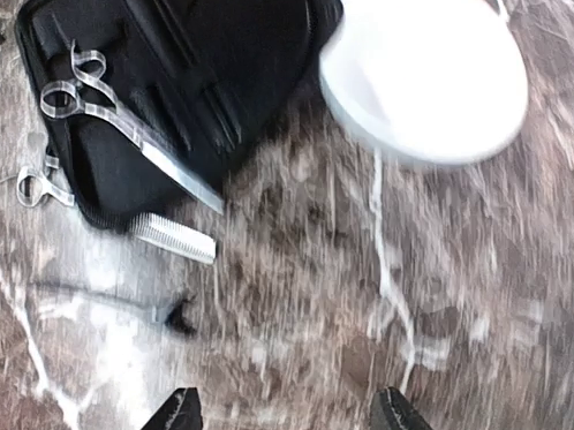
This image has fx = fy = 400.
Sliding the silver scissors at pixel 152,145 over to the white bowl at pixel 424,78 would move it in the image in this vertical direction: up.
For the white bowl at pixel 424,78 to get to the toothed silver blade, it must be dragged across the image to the left.
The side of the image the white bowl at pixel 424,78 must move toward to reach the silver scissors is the left.
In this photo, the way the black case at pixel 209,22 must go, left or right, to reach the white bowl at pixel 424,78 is right.
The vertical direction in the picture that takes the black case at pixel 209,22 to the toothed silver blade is down.
